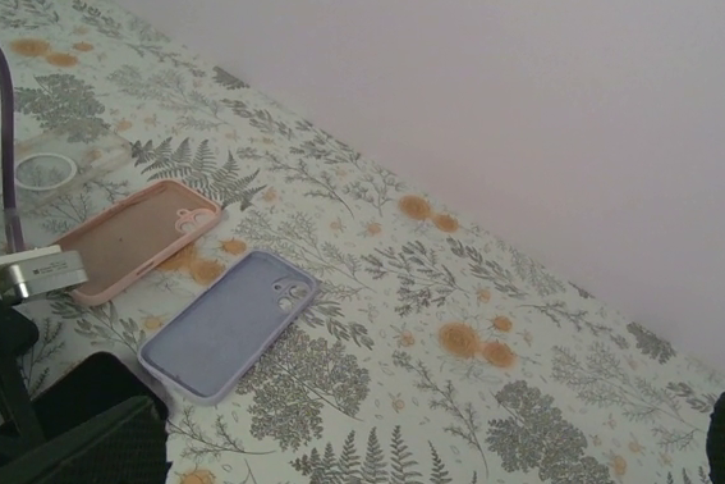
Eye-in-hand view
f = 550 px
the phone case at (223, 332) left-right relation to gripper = Left.
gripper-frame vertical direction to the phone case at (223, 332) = Down.
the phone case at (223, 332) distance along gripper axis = 30.5 cm.
